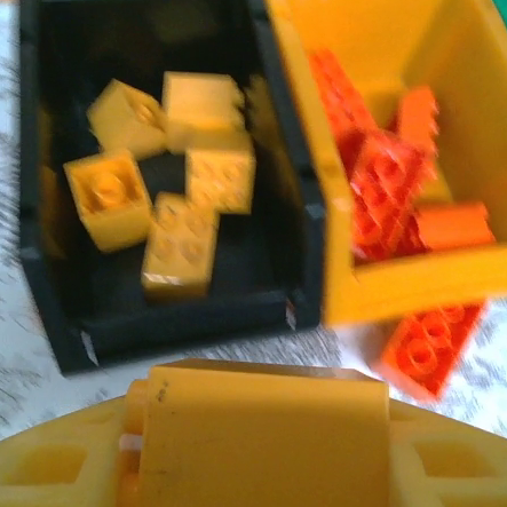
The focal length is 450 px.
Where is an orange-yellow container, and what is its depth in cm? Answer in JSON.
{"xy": [402, 34], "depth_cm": 26.9}
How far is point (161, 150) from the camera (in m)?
0.268
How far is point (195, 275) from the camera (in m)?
0.223
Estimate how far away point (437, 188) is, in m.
0.277
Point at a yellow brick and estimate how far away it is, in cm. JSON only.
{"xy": [181, 246], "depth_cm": 22.8}
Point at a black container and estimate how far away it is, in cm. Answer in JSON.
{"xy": [87, 36], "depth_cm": 23.2}
